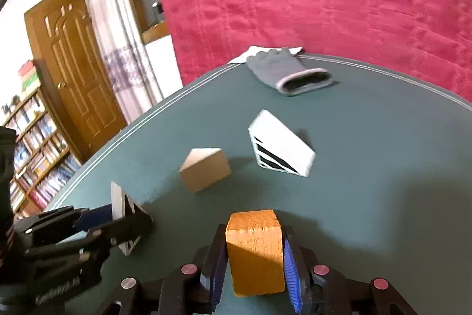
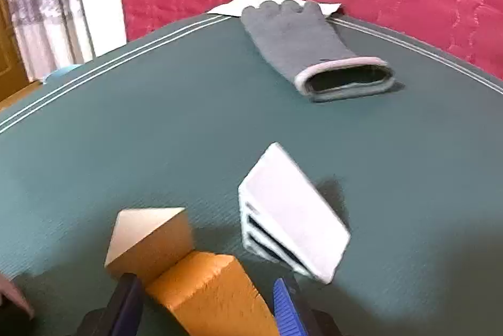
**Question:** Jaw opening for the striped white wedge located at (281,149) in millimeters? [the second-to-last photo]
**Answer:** approx. 39 mm

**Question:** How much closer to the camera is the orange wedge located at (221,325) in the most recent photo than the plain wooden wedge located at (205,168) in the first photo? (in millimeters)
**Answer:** 53 mm

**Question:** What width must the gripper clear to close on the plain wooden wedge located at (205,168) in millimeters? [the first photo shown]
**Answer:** approx. 40 mm

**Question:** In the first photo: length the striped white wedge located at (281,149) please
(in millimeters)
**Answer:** approx. 62 mm

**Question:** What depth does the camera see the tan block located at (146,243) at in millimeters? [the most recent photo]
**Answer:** approx. 118 mm

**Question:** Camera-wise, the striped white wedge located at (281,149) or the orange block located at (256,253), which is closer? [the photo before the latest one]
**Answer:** the orange block

